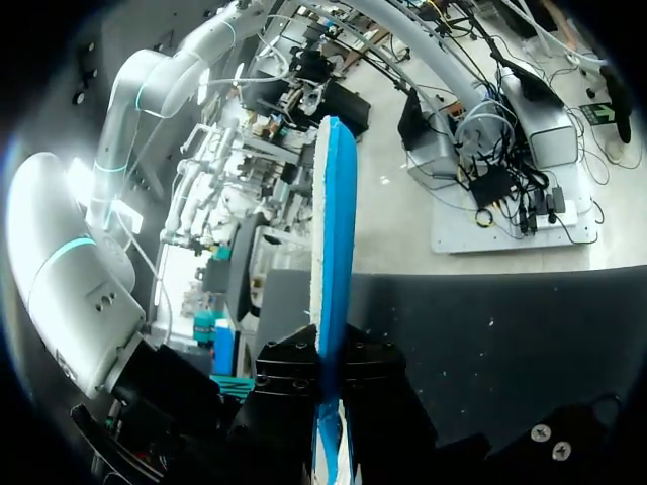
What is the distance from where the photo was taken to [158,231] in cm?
368.4

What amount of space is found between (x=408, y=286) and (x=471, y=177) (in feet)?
2.69

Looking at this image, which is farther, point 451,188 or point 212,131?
point 212,131

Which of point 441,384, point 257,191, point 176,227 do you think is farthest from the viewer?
point 257,191

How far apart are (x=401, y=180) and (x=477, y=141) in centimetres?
64.8

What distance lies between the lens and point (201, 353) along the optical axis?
1421mm

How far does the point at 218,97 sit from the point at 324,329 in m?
5.31

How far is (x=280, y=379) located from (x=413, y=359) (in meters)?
0.17

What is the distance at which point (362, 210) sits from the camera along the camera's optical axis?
5.290 ft

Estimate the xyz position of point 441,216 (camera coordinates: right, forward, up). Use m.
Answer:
(0.531, 0.905, 0.147)

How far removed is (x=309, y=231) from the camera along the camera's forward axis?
7.220 feet

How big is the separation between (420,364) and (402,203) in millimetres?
1204

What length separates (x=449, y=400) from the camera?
0.449 feet

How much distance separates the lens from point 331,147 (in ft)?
0.23

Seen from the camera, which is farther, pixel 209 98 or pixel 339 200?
pixel 209 98

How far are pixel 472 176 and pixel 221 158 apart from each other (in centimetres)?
175.6

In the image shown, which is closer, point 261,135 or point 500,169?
point 500,169

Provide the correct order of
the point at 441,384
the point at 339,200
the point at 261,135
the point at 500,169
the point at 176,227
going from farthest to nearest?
the point at 261,135
the point at 176,227
the point at 500,169
the point at 441,384
the point at 339,200

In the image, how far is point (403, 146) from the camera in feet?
2.64

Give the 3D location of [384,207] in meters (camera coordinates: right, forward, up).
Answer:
(0.379, 1.399, 0.272)

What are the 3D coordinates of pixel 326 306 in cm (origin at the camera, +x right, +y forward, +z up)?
(-0.1, 8.0, -2.3)

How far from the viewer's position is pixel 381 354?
7.8 centimetres

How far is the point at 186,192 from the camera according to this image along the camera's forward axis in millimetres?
1104
